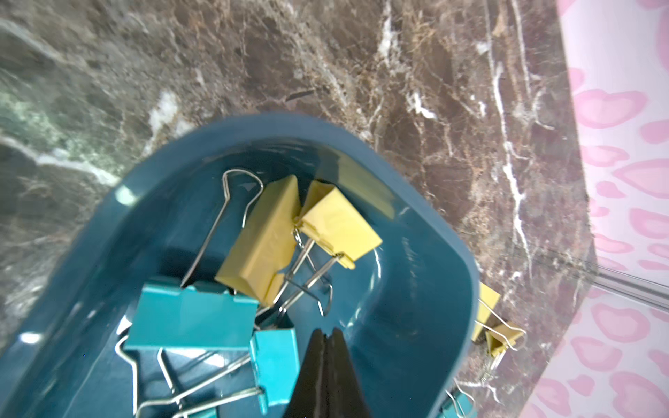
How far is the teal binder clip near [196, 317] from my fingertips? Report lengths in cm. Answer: 5.7 cm
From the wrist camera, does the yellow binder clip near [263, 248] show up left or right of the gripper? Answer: left
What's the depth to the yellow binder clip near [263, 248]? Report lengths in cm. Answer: 10.0 cm
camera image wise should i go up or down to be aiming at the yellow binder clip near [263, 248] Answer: up
